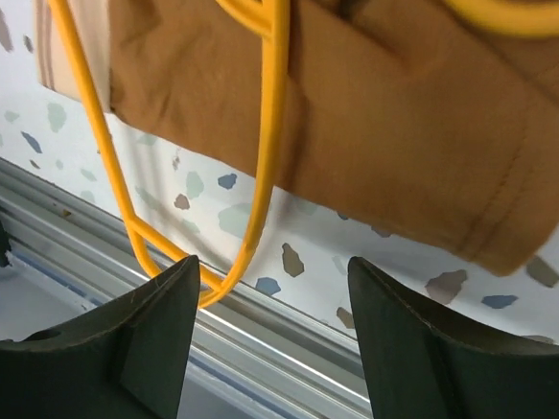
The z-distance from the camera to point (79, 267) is 28 centimetres.
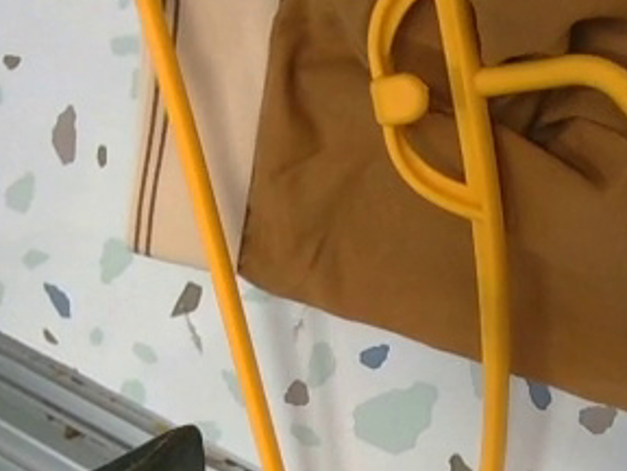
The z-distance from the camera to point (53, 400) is 36 centimetres.
